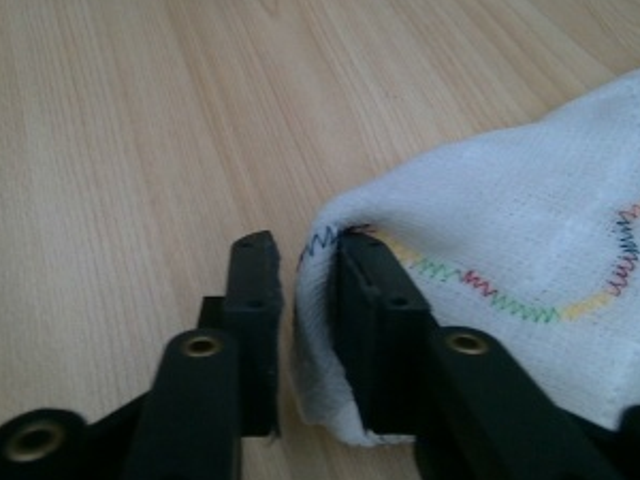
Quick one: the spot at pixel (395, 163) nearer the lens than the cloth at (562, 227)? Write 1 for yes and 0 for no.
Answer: 0
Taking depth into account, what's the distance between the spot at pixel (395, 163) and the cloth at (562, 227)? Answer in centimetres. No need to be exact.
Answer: I'd say 6 centimetres.
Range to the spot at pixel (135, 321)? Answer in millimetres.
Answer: 129 millimetres from the camera.
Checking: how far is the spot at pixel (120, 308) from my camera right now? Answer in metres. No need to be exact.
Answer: Its depth is about 0.13 metres.
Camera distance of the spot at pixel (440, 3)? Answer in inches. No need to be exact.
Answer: 8 inches, roughly.
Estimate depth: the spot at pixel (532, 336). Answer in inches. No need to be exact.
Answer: It's 4 inches away.
